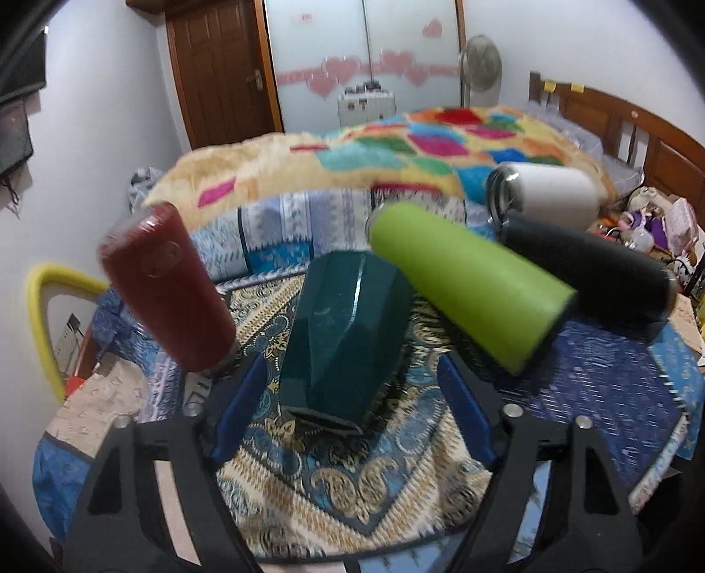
1. What's the depth to the point at column 512, row 203, in cm?
22.9 centimetres.
2. What is the depth value of the point at column 249, row 367, in cm?
9.4 centimetres.
3. How far back from the point at column 216, row 422 is the point at column 505, row 315 along the optical axis, in cm?
6.9 centimetres.
4. Is the point at column 160, row 278 at less than 6 centimetres from the camera? Return a boolean.
False
5. What depth would a depth sensor at the camera report for the point at column 211, row 386, in cm?
17.5 centimetres.
6. Work out how far the point at column 204, row 376 is from the camera's viewpoint. (Unit: cm)
18.1 centimetres.
